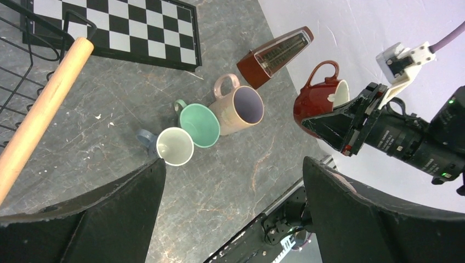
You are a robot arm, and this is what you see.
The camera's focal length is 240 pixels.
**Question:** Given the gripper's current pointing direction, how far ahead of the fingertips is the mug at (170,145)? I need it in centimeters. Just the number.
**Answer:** 18

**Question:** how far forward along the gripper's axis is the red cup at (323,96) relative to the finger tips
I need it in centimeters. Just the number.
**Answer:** 21

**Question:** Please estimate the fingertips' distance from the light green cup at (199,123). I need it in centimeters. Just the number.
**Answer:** 39

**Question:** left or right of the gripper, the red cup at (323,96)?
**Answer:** right

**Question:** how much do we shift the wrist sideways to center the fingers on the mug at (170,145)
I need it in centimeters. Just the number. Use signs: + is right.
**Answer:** -12

